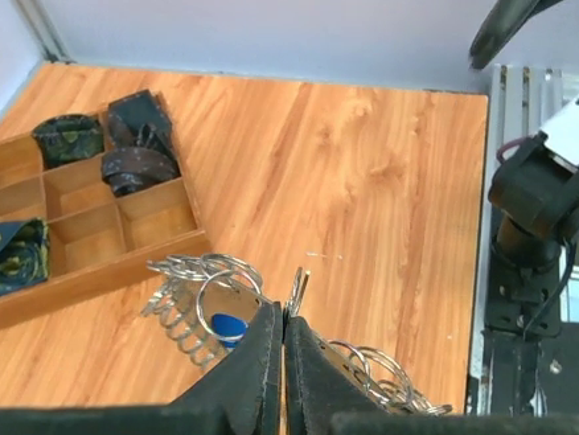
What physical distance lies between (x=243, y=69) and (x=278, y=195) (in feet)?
1.009

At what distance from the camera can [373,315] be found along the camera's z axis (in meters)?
0.534

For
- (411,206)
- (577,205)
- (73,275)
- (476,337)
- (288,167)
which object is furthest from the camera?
(288,167)

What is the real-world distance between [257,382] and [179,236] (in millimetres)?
488

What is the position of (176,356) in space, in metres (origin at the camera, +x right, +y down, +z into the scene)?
(-0.118, 0.145, 0.529)

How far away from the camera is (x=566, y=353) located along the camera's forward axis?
485 millimetres

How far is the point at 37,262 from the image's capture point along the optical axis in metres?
0.563

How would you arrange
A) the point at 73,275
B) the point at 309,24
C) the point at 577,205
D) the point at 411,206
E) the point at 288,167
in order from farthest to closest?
the point at 309,24 → the point at 288,167 → the point at 411,206 → the point at 73,275 → the point at 577,205

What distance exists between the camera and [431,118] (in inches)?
27.61

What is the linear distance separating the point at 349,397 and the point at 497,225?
542mm

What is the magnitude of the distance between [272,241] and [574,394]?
1.128 feet

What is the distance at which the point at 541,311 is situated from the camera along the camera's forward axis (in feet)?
1.644

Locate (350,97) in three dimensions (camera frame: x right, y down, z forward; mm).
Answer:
(86, -168, 742)

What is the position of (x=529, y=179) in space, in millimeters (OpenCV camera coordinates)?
(206, -33, 447)

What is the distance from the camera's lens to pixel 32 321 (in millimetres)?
573

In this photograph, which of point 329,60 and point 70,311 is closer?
point 70,311

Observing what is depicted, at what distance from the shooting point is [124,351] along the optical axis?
1.767 feet

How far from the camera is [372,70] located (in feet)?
2.637

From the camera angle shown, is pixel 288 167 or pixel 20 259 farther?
pixel 288 167

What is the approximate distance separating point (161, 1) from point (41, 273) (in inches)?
18.21

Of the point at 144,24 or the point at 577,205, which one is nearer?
the point at 577,205

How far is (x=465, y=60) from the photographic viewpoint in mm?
751

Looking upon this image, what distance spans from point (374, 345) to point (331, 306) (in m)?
0.063
